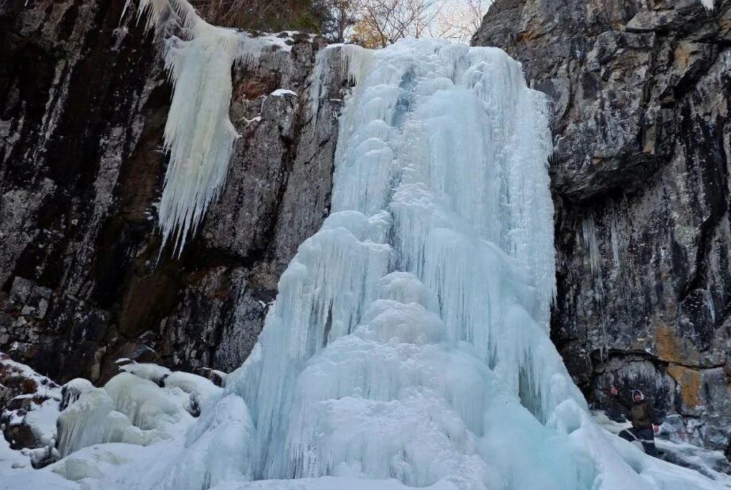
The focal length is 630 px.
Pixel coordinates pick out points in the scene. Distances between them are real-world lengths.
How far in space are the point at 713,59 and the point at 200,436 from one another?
861 cm

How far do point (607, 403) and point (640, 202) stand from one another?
3059 millimetres

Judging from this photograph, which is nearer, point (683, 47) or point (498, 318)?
point (498, 318)

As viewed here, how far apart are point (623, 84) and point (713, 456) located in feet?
17.5

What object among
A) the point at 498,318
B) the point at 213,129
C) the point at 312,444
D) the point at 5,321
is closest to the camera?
the point at 312,444

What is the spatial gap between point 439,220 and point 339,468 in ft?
12.3

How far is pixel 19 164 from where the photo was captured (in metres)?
9.35

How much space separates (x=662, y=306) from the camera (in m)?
8.68

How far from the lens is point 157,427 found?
7.77m

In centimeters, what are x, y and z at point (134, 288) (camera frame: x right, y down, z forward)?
(-350, 68, 968)

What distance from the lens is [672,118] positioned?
9080 millimetres

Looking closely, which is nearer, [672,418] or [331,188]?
[672,418]

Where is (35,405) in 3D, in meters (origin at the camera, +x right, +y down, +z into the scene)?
(-4.31, 2.10, 8.31)

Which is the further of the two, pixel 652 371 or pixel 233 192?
pixel 233 192

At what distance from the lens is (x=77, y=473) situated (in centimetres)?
686

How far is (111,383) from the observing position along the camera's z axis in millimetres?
8200

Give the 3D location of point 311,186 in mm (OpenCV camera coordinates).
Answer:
(-857, -924, 10093)

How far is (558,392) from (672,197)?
3997 mm

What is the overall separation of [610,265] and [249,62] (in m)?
6.81

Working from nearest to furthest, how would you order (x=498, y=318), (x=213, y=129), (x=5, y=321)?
(x=498, y=318), (x=5, y=321), (x=213, y=129)

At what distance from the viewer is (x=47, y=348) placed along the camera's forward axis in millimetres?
8877

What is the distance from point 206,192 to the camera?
1006 centimetres

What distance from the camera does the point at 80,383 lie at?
8.40 meters
